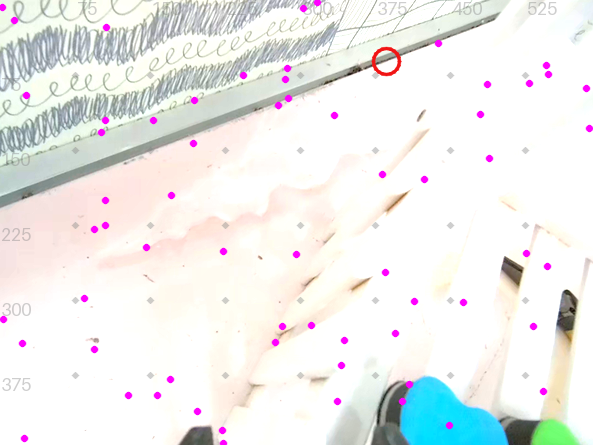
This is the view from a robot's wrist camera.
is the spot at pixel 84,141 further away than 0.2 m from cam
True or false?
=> True
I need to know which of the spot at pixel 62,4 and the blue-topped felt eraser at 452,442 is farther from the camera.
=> The spot at pixel 62,4
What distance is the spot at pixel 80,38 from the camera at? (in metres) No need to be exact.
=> Roughly 0.23 m
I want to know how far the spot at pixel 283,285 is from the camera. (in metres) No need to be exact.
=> Roughly 0.28 m
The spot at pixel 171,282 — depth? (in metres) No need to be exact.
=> Roughly 0.26 m
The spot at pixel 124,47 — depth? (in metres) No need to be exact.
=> Roughly 0.25 m
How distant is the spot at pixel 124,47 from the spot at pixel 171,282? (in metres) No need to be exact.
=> Roughly 0.15 m
